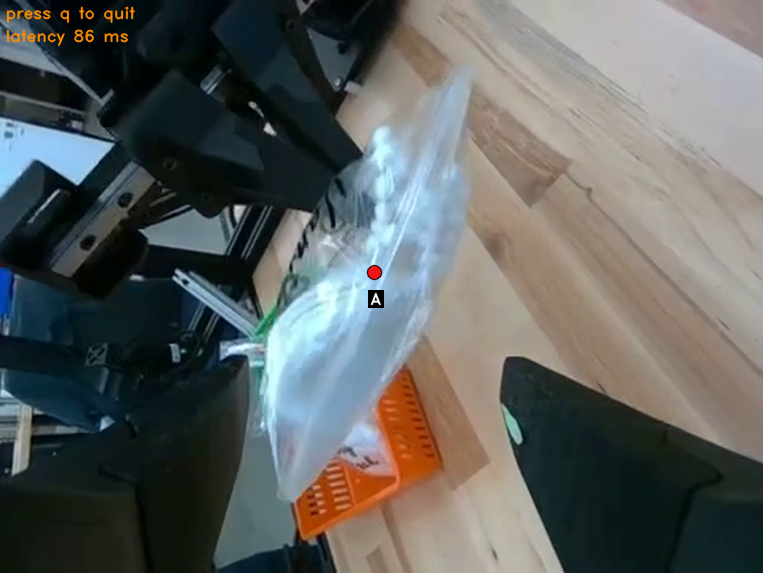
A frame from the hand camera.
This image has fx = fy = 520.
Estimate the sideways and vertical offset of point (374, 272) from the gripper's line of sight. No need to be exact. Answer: left by 0 in, up by 1 in
